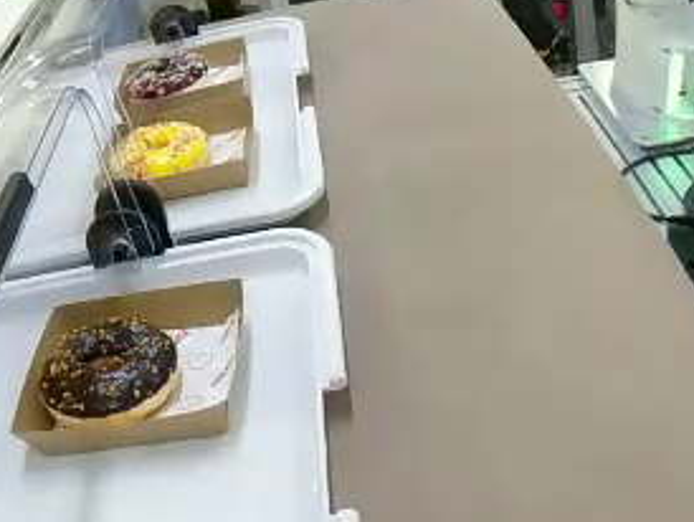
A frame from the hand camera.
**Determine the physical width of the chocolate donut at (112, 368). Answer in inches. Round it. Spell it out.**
Four inches

